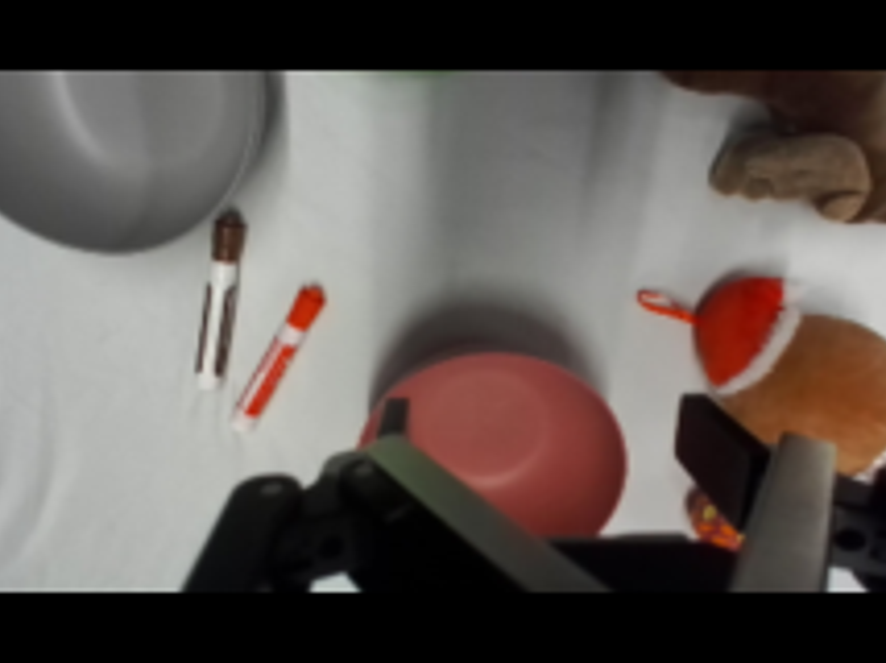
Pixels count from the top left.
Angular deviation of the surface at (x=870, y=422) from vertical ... 76 deg
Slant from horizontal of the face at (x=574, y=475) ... 50 deg
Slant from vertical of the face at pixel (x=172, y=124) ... 89 deg
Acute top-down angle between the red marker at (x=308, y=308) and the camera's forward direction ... 30 deg
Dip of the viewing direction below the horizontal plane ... 70 deg
